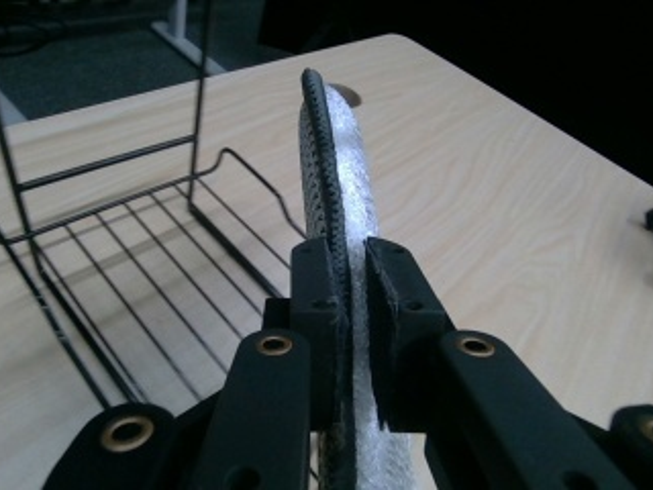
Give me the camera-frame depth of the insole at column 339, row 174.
128 mm
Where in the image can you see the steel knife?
Not visible
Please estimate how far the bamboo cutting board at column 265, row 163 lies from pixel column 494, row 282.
No bamboo cutting board in this image
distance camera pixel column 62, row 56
1466 mm
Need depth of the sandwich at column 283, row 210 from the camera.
Not found
